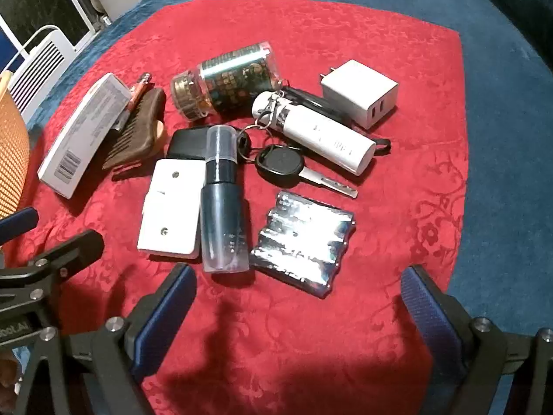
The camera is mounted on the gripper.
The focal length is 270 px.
Input: Is the white charger's pixel x-coordinate less than half the image width?
Output: no
Input: Suppose someone pokes the white charger so it slides right in the picture; does it go toward the centre or away from the centre of the frame?
Output: away from the centre
Input: A list of the two items meant to run from right to left was accidentally written left to right. Which item heads that mistaken list, the white tube or the dark spray bottle at (224, 200)?
Output: the dark spray bottle
